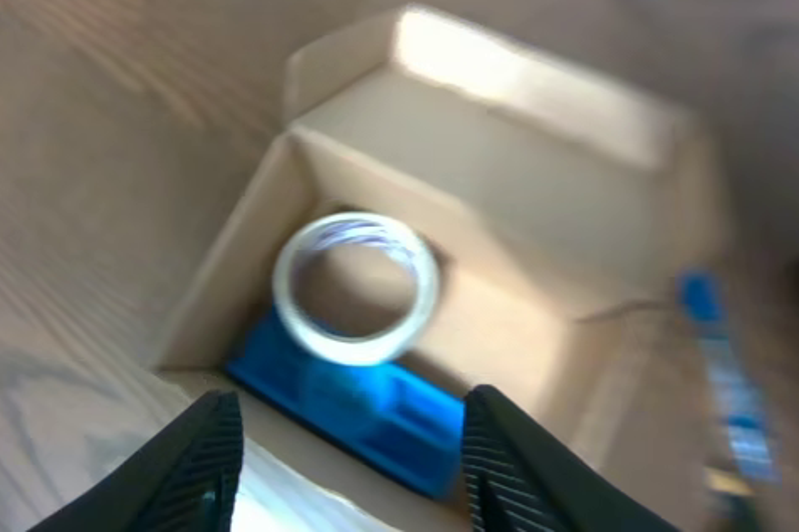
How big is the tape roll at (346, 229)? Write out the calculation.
Actual span ≈ 9.5 cm
Edges: (274, 289), (437, 289)
Span in the image = 437 - 274 = 163 px
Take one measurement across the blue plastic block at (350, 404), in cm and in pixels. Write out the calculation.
Actual span ≈ 4.8 cm
Edges: (330, 441), (373, 366)
Span in the image = sqrt((373 - 330)^2 + (441 - 366)^2) = 86 px
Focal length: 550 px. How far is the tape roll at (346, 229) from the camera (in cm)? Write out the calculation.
Distance = focal length * actual span / span in the image = 550 * 9.5 / 163 = 32.1 cm
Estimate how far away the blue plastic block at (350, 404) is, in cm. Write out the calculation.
Distance = focal length * actual span / span in the image = 550 * 4.8 / 86 = 30.7 cm
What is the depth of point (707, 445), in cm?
30.7
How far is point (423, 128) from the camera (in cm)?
31.6
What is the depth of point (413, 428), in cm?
30.7
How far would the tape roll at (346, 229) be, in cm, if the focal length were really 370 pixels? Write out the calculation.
Distance = focal length * actual span / span in the image = 370 * 9.5 / 163 = 21.6 cm
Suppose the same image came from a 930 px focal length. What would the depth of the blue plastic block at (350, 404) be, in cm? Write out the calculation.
Distance = focal length * actual span / span in the image = 930 * 4.8 / 86 = 51.9 cm
